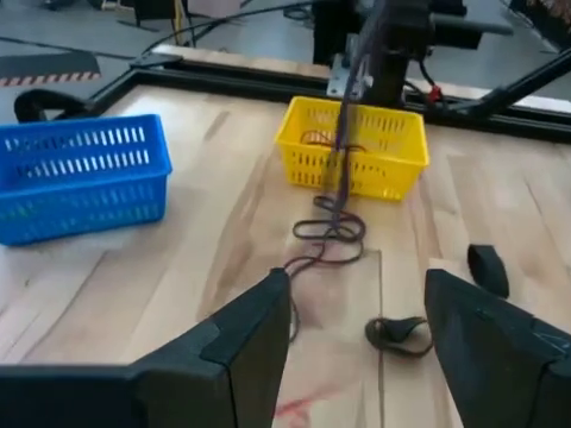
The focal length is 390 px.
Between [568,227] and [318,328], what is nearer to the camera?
[318,328]

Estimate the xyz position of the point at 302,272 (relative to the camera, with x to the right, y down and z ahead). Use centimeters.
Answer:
(1.5, 4.9, 32.3)

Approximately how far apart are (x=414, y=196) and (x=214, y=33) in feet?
10.787

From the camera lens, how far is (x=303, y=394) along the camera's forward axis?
244 millimetres

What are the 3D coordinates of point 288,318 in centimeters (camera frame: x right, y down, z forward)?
(0.1, 2.6, 9.7)

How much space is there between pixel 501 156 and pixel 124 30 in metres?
3.638

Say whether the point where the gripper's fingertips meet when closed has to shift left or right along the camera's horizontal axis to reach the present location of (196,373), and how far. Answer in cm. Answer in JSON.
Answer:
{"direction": "left", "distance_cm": 3.2}

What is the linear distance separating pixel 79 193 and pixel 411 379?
0.282 meters

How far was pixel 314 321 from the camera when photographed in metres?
0.286

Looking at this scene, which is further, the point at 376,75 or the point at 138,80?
the point at 138,80

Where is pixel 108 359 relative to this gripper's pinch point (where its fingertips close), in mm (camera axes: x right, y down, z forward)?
(-135, 75, 153)

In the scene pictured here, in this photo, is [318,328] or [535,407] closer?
[535,407]

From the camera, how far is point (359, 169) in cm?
38.1

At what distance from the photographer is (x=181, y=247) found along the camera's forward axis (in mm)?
341

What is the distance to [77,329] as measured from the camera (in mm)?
277

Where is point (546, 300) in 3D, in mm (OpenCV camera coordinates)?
(223, 74, 305)

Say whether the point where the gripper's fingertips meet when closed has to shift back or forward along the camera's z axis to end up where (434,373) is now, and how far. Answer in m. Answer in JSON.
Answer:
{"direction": "forward", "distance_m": 0.147}

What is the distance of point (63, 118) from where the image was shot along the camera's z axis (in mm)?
471

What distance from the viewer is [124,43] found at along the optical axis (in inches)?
124.60

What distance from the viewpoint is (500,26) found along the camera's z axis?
81.3 cm

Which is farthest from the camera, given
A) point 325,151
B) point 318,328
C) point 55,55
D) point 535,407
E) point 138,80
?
point 55,55

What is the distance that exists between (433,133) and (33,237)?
474mm

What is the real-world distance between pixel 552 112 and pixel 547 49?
4040mm

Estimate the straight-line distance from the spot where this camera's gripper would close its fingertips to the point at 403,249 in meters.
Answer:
0.257

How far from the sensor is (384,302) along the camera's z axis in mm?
301

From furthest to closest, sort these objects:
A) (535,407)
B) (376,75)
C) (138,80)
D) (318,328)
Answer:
(138,80), (376,75), (318,328), (535,407)

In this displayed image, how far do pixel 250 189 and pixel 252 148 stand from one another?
84mm
